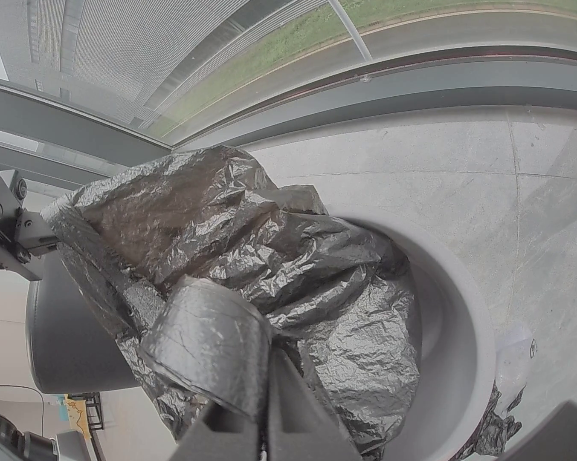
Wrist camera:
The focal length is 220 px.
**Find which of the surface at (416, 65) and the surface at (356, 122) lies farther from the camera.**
the surface at (356, 122)

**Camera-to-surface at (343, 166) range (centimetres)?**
~42.4 cm

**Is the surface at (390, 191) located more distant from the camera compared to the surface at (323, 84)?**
no

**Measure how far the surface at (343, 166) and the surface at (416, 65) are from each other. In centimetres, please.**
~23.3 cm

